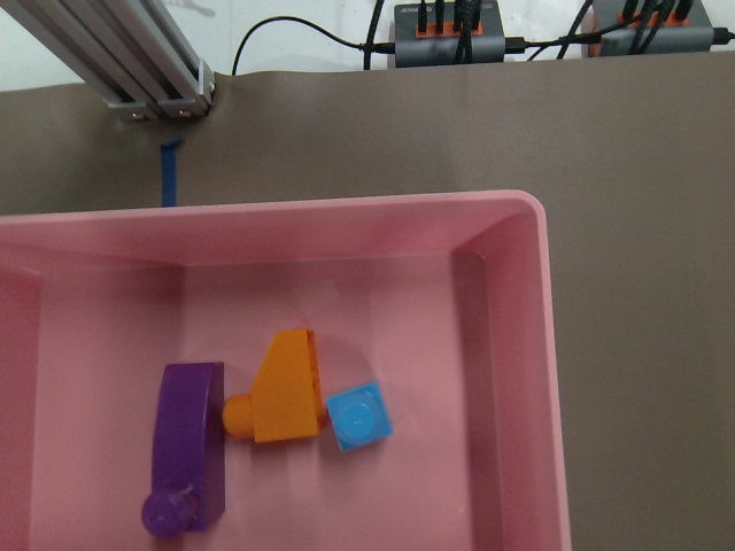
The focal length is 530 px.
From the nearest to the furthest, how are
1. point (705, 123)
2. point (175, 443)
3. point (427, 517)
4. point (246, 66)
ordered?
point (175, 443) → point (427, 517) → point (705, 123) → point (246, 66)

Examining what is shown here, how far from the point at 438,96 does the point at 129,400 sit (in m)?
0.293

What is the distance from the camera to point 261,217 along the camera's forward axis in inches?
10.66

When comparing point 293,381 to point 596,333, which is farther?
point 596,333

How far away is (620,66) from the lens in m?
0.370

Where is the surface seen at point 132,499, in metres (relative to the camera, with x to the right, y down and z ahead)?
(-0.151, 0.145, 0.339)

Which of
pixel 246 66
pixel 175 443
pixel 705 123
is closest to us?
pixel 175 443

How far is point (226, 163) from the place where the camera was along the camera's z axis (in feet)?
1.218

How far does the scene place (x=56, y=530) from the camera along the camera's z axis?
1.111 ft

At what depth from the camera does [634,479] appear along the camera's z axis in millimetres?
328

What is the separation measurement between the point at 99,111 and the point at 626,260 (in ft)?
1.246

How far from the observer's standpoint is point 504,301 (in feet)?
1.033

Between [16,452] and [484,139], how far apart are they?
36.6cm

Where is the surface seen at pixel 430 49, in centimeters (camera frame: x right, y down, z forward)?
(5.3, -19.3, 45.7)

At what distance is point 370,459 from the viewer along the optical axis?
336 millimetres

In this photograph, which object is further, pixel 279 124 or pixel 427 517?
pixel 279 124

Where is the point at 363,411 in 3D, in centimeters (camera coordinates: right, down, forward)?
(-0.3, 7.4, 28.4)

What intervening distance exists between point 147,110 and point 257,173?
85mm

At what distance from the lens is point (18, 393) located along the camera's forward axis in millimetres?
337

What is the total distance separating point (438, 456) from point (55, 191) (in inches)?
12.56

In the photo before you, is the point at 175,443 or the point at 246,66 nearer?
the point at 175,443

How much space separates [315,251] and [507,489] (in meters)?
0.188

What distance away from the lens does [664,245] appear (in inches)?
13.77
